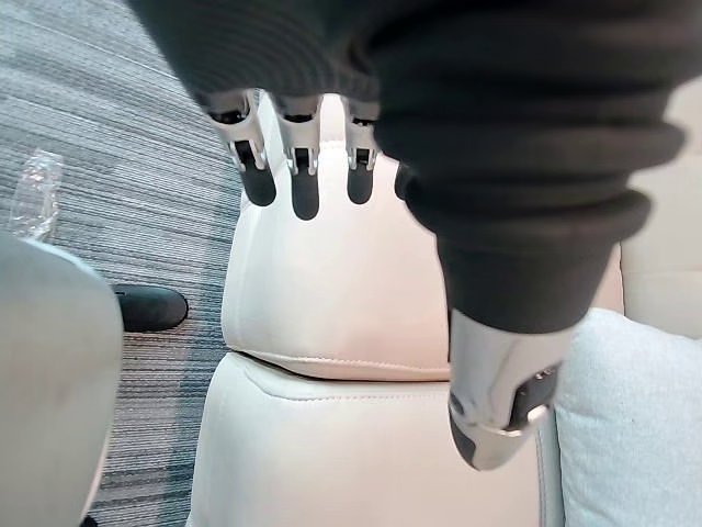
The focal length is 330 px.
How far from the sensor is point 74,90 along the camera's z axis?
0.50 metres

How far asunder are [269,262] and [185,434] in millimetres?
366

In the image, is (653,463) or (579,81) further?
(653,463)

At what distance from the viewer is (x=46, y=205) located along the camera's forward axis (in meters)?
0.46

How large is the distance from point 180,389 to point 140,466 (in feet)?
0.37

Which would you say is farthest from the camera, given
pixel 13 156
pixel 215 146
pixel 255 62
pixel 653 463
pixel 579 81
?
pixel 215 146

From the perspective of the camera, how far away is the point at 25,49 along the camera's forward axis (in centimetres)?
47.2

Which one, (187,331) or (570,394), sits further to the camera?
(187,331)

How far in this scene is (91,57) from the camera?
1.683 ft

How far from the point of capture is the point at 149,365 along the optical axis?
0.50 m

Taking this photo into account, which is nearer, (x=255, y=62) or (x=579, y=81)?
(x=579, y=81)

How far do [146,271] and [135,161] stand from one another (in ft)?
0.57

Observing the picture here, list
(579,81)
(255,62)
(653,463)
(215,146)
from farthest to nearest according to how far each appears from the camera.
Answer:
(215,146)
(653,463)
(255,62)
(579,81)

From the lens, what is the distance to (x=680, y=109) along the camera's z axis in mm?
523

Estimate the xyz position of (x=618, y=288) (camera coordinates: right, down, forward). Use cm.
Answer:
(35.8, 2.3, 46.2)

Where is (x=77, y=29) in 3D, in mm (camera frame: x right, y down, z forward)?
(-439, -376, 508)

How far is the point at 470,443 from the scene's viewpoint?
0.274ft

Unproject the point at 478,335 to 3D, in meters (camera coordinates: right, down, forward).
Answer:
(0.023, 0.012, 0.063)

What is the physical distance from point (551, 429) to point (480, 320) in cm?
33.3

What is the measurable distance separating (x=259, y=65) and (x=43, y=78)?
656 mm

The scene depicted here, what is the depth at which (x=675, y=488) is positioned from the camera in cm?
27.3

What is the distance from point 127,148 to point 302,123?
53.9 centimetres

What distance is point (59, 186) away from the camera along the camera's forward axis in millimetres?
474
